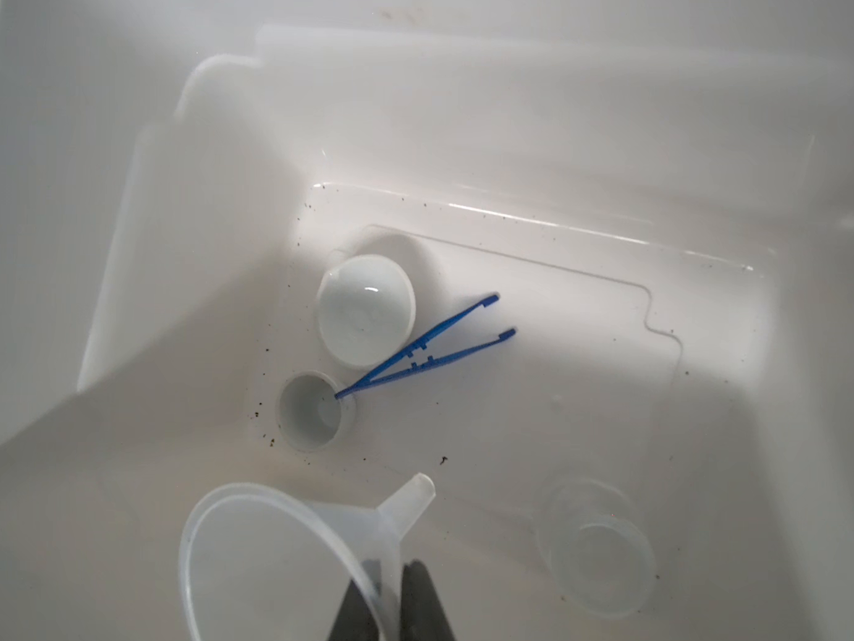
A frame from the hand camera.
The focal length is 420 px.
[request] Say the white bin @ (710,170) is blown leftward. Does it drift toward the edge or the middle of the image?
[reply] the middle
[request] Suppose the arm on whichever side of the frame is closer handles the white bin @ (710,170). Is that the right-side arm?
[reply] yes
